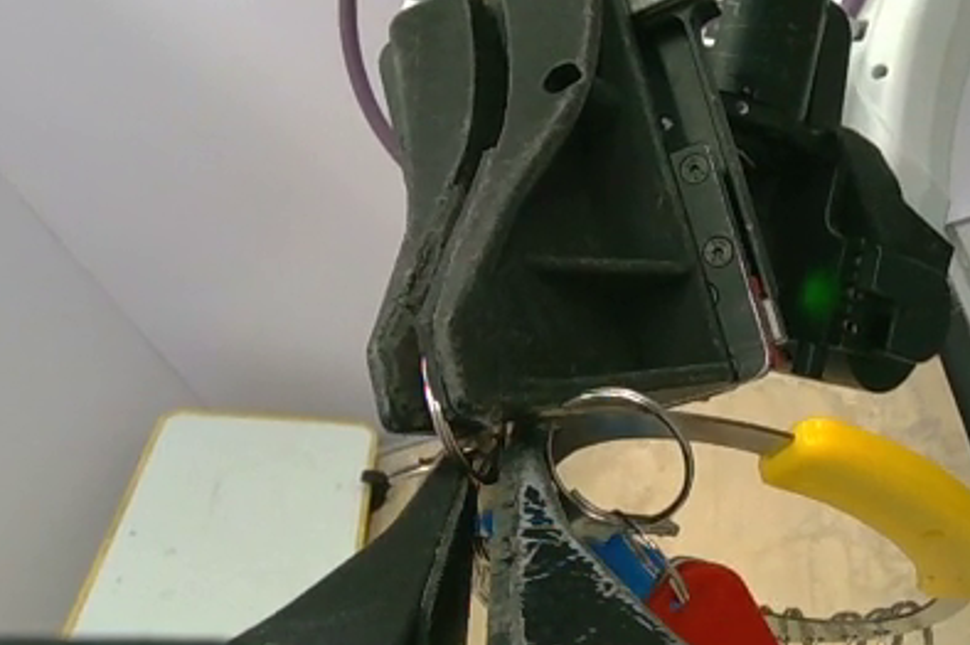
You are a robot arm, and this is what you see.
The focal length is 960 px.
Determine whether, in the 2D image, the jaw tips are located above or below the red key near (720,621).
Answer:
above
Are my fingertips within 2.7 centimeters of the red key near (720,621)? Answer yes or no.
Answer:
no
